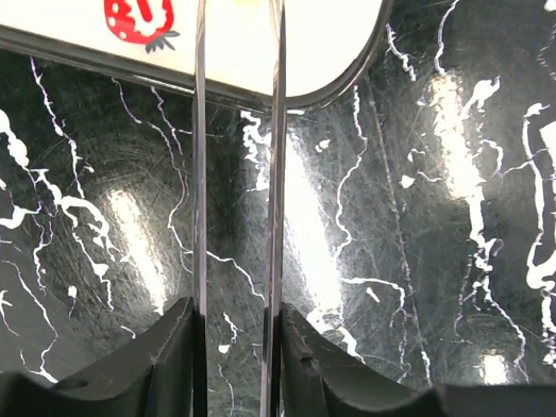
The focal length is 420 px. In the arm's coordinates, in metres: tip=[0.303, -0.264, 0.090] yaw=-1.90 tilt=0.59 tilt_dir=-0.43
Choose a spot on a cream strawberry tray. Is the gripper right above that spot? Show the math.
Cream strawberry tray: pixel (134, 39)
Where the gripper would land: (230, 254)
Offset right in the image ≈ -0.043 m
Offset up in the image ≈ 0.102 m
Image right, in the arm's axes = (cos(yaw), sin(yaw)) = (cos(-1.90), sin(-1.90)) = (-0.323, -0.946)
Image up, in the arm's axes = (-sin(yaw), cos(yaw)) = (0.946, -0.323)
Move = offset right * image right + offset up * image up = -0.043 * (-0.323, -0.946) + 0.102 * (0.946, -0.323) = (0.110, 0.008) m
Goal = tip + move = (0.303, -0.264) + (0.110, 0.008) = (0.413, -0.256) m
Length of the move = sqrt(0.110^2 + 0.008^2) = 0.110 m
Lined up (within 0.02 m)? 0.110 >= 0.02, so no
